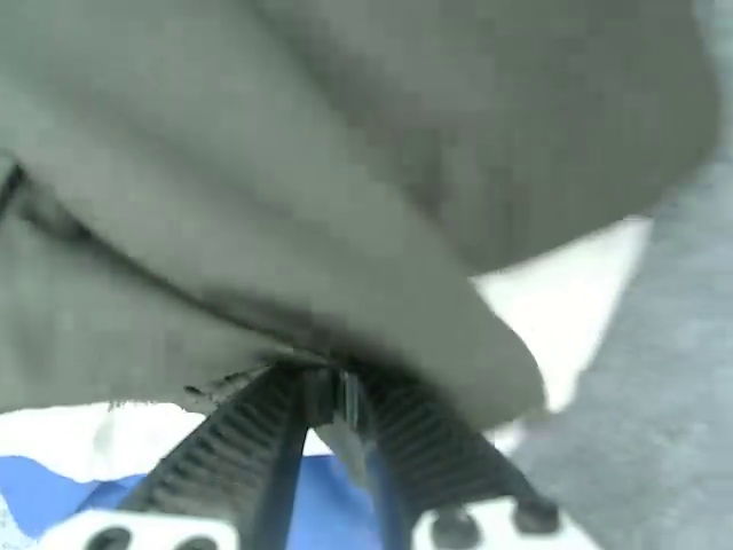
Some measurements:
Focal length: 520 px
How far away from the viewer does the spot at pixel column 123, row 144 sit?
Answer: 0.12 meters from the camera.
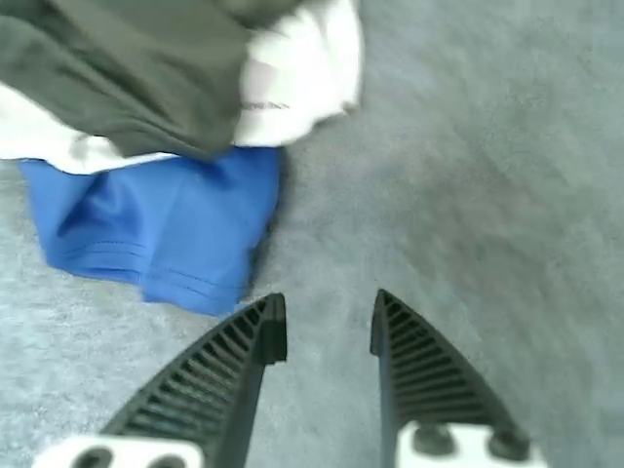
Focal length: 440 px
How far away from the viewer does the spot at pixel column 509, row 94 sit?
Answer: 0.26 meters from the camera.
